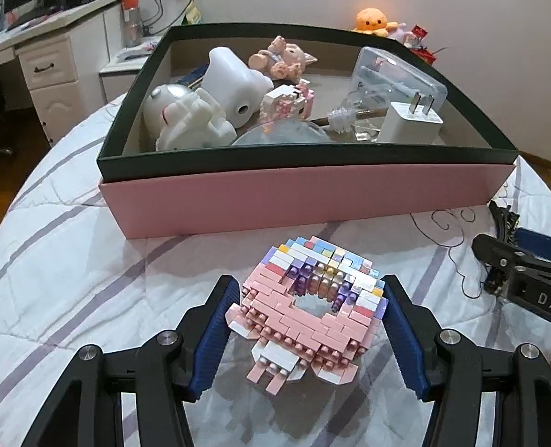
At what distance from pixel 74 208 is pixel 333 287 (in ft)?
0.524

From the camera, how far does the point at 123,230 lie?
0.140 metres

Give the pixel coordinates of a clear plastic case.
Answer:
[399, 84]

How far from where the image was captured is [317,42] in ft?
0.951

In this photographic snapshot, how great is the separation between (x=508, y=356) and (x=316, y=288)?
0.072 meters

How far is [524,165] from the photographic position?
232 mm

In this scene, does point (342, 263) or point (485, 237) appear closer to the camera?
point (342, 263)

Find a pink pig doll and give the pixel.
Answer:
(282, 58)

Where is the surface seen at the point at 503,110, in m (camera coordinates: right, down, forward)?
(1.467, -0.722, 1.329)

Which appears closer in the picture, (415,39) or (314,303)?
(314,303)

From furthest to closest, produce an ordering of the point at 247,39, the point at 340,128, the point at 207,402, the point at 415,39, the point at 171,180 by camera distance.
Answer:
the point at 415,39, the point at 247,39, the point at 340,128, the point at 171,180, the point at 207,402

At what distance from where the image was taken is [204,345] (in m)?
0.075

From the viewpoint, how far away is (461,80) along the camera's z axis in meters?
1.226

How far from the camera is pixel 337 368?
8.5cm

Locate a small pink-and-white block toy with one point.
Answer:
[287, 102]

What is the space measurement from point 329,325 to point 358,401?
0.049 m

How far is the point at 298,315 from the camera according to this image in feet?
0.298

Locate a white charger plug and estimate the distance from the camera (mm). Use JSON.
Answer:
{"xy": [411, 121], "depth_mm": 178}

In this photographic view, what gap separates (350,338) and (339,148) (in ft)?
0.285

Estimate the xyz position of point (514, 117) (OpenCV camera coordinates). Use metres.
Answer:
(1.599, -0.701, 1.350)

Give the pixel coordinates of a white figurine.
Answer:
(186, 119)

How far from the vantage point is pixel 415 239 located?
0.528 ft
